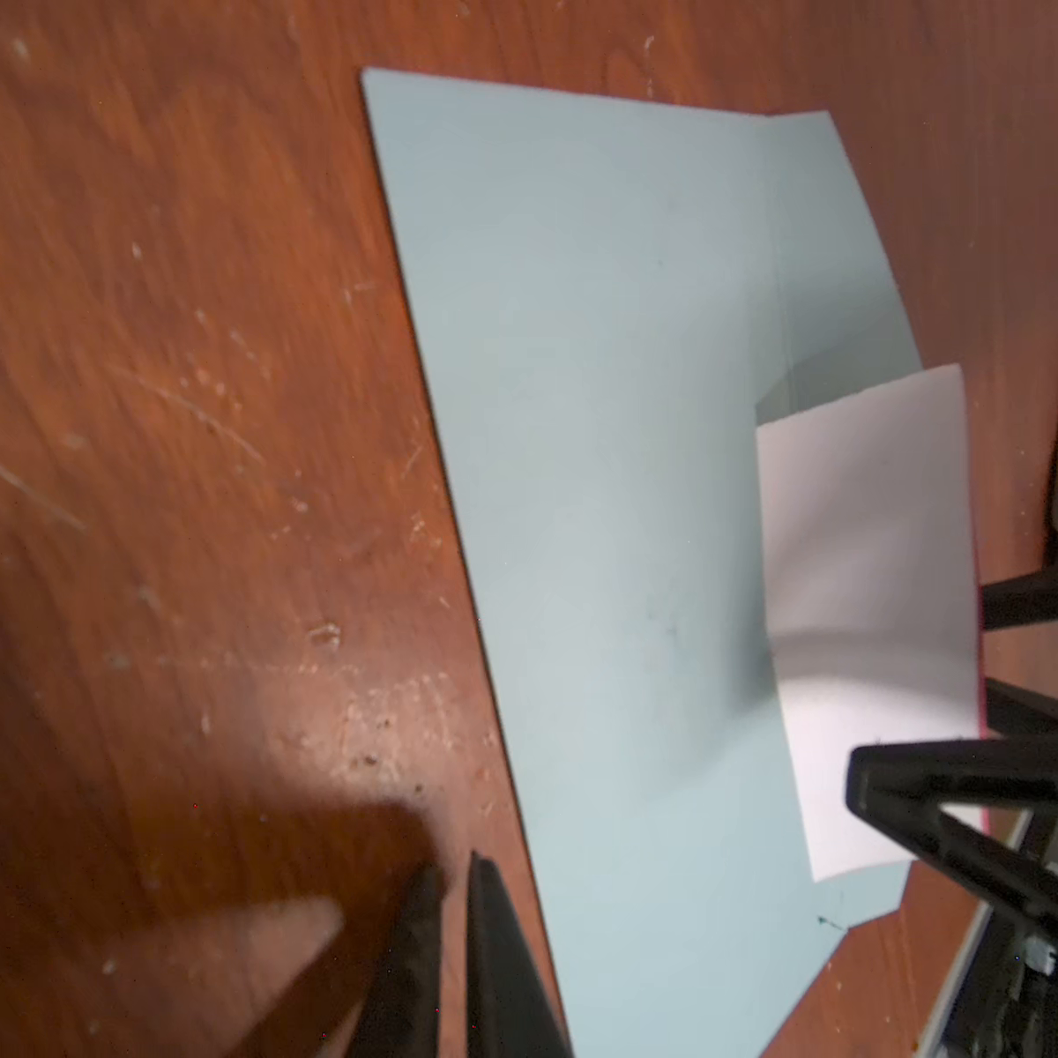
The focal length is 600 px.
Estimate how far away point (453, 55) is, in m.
0.100
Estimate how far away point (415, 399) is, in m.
0.098
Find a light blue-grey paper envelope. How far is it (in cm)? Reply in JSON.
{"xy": [644, 266], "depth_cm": 12.7}
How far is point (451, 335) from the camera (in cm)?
10.1
